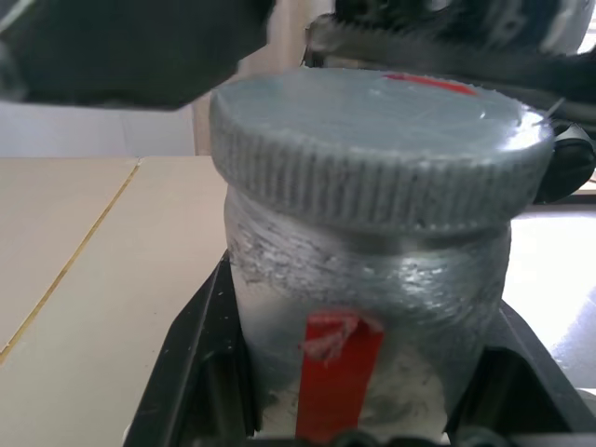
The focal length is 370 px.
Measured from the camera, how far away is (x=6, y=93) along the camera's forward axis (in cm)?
4.3

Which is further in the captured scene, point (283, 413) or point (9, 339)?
point (9, 339)

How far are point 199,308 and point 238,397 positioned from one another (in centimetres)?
1.7

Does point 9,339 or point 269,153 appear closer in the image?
point 269,153

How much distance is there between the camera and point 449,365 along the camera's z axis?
59 millimetres

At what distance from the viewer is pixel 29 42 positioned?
4.2 cm

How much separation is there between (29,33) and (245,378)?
0.190ft

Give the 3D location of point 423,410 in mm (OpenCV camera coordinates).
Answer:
(21, 31, 61)

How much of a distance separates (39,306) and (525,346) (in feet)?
1.224

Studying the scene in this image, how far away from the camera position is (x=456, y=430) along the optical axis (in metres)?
0.067

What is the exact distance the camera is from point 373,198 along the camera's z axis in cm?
5.1

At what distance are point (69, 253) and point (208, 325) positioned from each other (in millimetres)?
393

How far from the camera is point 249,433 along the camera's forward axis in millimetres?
66

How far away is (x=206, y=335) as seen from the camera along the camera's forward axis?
0.061 meters

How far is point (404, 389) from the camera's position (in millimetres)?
58

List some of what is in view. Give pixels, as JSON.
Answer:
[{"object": "lid", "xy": [378, 139]}, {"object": "jar", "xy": [369, 307]}]

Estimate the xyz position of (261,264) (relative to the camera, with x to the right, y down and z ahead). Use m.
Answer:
(-0.006, 0.006, 0.055)
